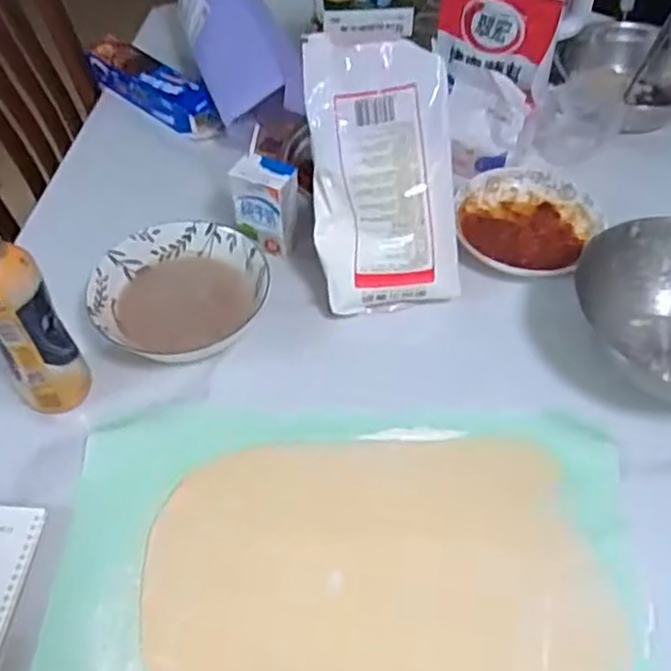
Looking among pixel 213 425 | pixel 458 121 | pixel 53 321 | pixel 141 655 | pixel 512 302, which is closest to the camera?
pixel 141 655

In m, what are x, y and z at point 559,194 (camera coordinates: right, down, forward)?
(0.262, -0.165, 0.812)

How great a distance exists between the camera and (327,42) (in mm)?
671

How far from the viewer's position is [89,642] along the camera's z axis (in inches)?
21.49

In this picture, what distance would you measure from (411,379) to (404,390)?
1.4 centimetres

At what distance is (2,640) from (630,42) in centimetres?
95.9

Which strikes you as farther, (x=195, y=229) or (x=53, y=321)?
(x=195, y=229)

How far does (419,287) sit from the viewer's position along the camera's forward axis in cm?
71.1

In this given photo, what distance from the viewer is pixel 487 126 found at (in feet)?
2.70

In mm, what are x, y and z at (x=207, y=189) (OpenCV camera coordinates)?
(-166, -189, 902)

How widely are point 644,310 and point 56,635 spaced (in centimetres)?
61.5

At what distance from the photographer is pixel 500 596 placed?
56.0 centimetres

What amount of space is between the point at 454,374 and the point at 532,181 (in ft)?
0.89

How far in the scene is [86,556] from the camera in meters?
0.58

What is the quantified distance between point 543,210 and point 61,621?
64.6 cm

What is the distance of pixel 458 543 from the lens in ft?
1.91

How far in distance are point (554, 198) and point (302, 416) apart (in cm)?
39.6

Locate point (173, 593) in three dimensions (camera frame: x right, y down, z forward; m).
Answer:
(-0.130, 0.208, 0.560)

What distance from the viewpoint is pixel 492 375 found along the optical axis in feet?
2.33

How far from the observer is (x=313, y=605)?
0.56 m

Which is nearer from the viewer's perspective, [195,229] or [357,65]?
[357,65]

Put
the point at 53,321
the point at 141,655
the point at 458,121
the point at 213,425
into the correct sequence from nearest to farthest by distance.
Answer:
the point at 141,655 < the point at 53,321 < the point at 213,425 < the point at 458,121

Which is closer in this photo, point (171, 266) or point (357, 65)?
point (357, 65)
